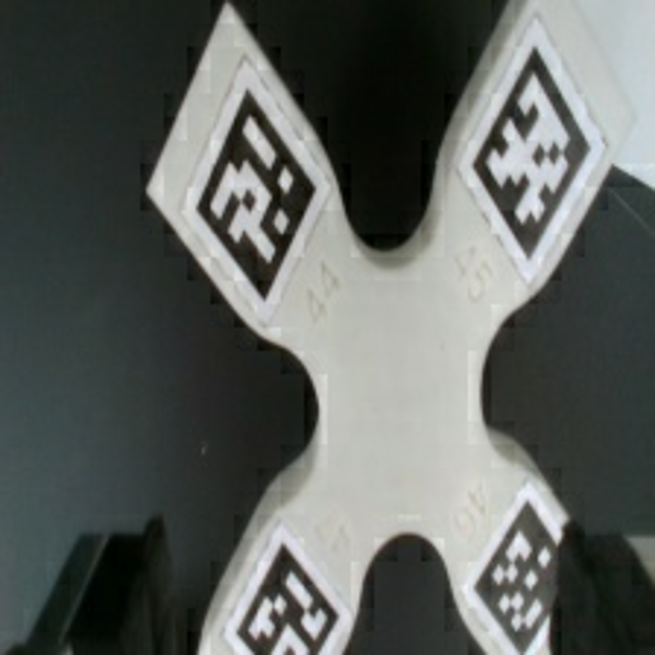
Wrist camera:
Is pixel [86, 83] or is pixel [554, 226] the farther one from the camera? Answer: Pixel [86, 83].
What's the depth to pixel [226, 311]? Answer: 15.2 cm.
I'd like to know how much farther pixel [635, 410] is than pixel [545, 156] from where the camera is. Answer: 5.7 cm.
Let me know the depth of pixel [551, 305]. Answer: 15.5 cm.
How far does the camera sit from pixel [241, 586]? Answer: 12.2 cm.
